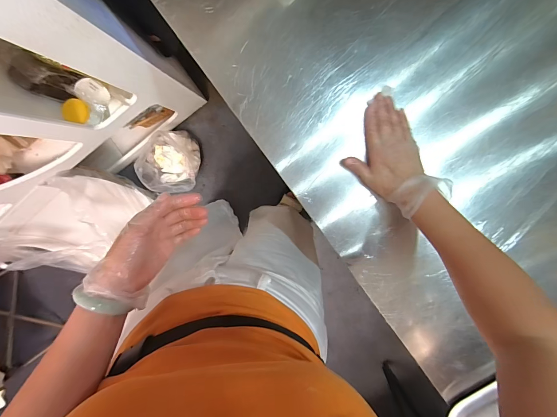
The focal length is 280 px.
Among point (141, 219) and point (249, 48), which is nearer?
point (141, 219)

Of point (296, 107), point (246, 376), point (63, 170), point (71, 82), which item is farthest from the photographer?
point (63, 170)

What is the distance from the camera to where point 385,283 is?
488 millimetres

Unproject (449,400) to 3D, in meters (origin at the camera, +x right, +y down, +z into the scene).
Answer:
(0.309, 0.350, 0.517)

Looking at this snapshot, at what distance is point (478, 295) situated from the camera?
0.318 m

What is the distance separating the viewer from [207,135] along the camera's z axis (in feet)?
4.208

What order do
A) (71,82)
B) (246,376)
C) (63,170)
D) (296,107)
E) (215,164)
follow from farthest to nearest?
(215,164) → (63,170) → (71,82) → (296,107) → (246,376)

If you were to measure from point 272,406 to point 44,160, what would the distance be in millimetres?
1187

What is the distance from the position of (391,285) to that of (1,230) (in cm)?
137.4

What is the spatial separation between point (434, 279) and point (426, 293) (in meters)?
0.028

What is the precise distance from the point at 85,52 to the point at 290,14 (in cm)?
45.5

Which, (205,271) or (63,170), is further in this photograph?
(63,170)

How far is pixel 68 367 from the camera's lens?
10.97 inches

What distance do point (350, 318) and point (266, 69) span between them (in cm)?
141.3

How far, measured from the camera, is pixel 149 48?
0.890 m

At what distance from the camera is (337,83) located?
44.5 cm

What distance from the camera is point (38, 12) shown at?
46.6 centimetres

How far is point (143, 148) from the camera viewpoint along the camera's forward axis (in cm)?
114.4

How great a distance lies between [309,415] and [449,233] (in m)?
0.289

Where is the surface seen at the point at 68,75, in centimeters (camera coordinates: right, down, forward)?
(-60.7, -38.7, 82.4)

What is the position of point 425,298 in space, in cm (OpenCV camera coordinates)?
(25.4, 15.5, 49.3)

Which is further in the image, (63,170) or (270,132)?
(63,170)

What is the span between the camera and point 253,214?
1209mm
